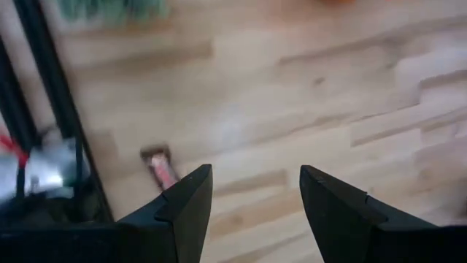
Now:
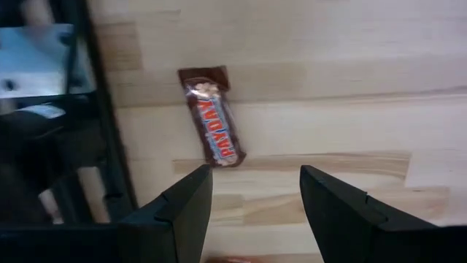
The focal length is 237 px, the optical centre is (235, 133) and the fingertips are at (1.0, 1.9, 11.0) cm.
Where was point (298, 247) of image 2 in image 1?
[240, 251]
